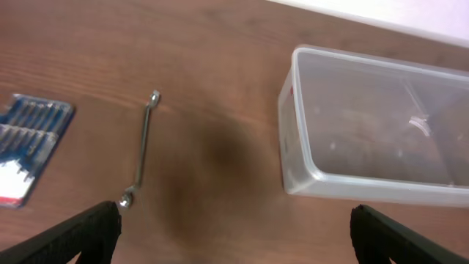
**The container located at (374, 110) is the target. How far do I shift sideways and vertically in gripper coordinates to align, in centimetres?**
Go 24.3 centimetres right and 7.7 centimetres down.

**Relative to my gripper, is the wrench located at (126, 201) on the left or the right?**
Left.

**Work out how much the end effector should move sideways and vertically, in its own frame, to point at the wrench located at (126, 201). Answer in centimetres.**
Go 12.6 centimetres left and 11.8 centimetres down.

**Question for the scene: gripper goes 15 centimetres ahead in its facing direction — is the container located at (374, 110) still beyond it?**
yes

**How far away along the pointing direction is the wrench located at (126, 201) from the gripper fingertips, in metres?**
Still 0.138 metres.

